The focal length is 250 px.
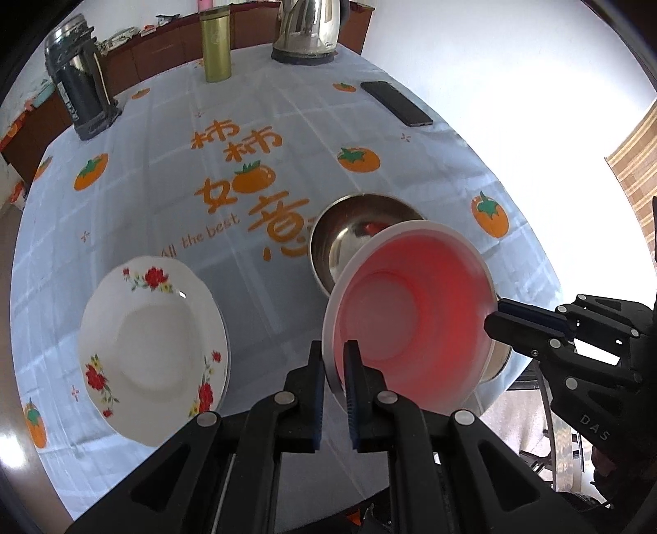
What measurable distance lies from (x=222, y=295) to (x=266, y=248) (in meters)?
0.068

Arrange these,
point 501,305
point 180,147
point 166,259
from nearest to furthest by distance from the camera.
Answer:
point 501,305 < point 166,259 < point 180,147

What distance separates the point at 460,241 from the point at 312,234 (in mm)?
122

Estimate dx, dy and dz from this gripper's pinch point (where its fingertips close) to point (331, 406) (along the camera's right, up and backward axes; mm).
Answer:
(0, -85, -93)

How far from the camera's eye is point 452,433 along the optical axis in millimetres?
63

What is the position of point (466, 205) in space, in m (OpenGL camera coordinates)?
(0.208, 0.120, -0.335)

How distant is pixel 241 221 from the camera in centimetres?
27.0

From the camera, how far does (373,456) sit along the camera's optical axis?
0.210 metres

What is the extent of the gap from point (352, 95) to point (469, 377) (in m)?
0.499

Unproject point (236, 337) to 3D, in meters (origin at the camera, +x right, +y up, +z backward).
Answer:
(-0.093, -0.053, -0.230)

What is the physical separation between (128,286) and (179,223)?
0.332 ft

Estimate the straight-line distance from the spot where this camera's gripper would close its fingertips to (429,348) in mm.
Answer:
79

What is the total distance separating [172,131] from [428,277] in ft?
1.465

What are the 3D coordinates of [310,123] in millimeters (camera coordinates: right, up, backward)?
(-33, 253, -343)

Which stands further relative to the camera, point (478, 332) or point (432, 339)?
point (432, 339)

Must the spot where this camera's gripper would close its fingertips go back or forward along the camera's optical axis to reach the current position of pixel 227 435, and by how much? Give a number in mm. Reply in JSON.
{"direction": "back", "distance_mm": 65}

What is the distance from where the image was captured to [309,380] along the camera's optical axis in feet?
0.304

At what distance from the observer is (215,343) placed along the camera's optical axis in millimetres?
188

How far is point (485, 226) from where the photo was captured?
328 mm

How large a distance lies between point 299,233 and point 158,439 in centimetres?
25.9

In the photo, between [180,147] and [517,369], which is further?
[180,147]

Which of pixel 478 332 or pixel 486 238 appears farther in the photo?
pixel 486 238

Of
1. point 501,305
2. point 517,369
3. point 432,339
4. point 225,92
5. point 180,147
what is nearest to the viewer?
point 501,305

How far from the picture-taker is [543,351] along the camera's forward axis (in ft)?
0.316

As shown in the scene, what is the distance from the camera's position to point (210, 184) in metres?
0.282

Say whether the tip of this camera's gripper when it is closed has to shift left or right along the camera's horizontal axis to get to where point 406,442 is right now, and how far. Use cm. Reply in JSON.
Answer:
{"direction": "right", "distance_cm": 2.1}

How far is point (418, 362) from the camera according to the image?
16.3 centimetres
